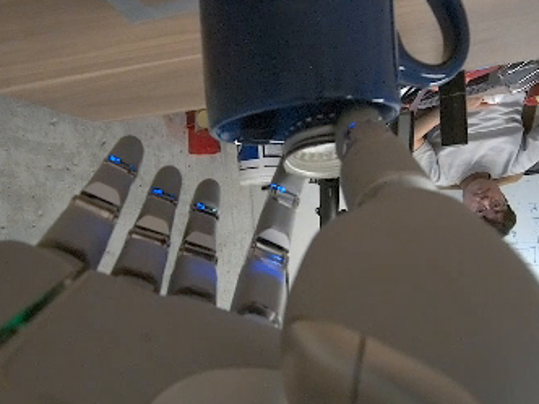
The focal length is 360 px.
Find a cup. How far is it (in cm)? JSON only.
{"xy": [294, 12], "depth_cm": 12.2}
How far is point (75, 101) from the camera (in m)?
0.442
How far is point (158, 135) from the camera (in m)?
0.760
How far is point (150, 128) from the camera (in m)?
0.730
